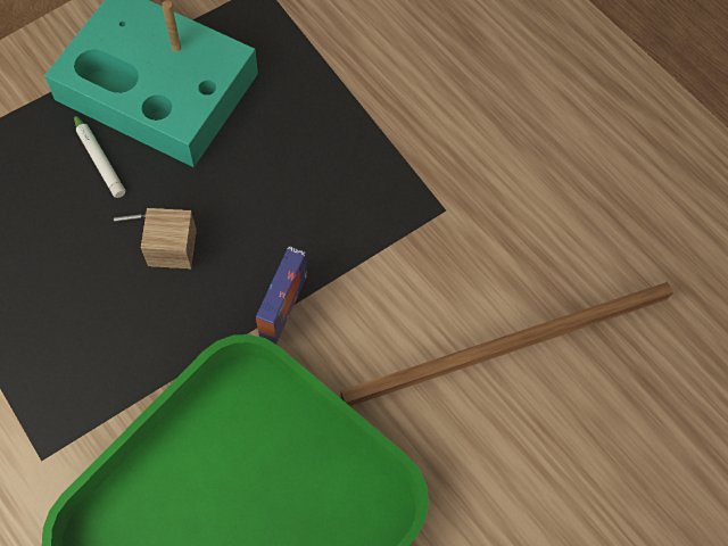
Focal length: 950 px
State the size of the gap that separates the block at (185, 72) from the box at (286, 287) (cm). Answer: 12.4 cm
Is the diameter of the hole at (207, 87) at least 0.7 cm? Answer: Yes
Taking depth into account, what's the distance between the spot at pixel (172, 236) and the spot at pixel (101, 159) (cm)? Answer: 10.7 cm
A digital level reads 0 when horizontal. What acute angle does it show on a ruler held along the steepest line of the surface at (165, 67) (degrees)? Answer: 0 degrees
